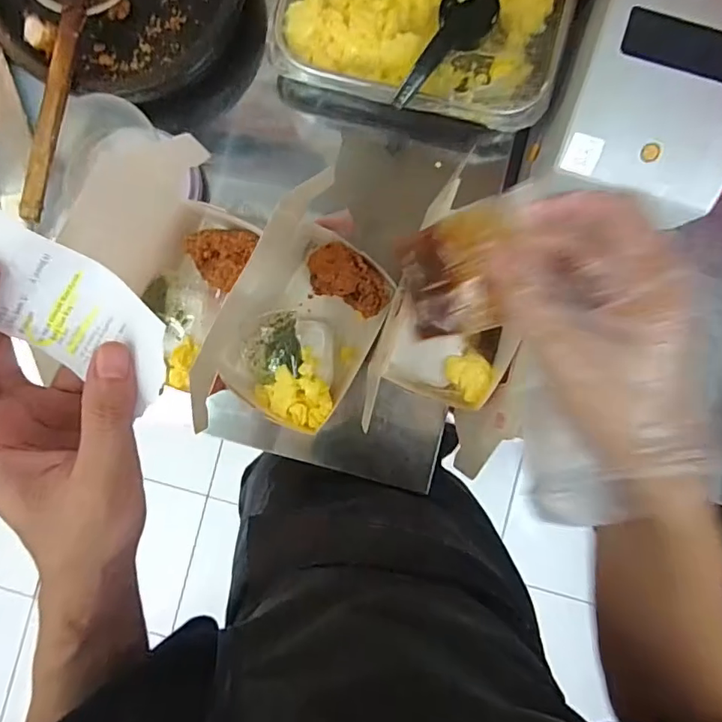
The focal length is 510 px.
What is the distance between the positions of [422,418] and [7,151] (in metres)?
0.569

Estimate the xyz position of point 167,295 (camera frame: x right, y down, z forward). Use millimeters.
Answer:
(-209, -71, 535)

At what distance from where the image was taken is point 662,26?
19.53 inches

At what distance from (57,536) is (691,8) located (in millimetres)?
670

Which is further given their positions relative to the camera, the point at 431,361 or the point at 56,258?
the point at 431,361

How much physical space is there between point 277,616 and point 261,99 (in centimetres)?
58.4

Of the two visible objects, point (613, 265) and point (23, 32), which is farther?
point (23, 32)

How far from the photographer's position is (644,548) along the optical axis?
0.918 ft

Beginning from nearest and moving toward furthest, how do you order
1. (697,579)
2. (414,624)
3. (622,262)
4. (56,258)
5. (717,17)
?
(56,258), (622,262), (697,579), (414,624), (717,17)

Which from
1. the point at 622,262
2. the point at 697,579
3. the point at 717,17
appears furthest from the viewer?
the point at 717,17

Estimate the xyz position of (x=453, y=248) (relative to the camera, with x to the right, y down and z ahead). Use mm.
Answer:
(50, -63, 283)

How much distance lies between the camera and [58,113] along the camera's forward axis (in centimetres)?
49.3

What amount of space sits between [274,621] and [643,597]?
206 mm

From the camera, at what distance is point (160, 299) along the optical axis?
1.748ft

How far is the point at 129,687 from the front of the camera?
26.8cm

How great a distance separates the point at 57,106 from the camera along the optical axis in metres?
0.493

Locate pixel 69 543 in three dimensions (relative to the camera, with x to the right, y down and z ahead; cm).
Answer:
(-12.9, 7.9, 22.5)

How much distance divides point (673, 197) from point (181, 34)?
0.549m

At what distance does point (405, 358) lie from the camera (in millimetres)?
540

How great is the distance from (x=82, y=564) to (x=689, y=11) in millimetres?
668

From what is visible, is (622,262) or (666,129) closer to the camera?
(622,262)

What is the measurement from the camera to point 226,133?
60.5 cm

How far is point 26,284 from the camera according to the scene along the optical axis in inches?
8.54
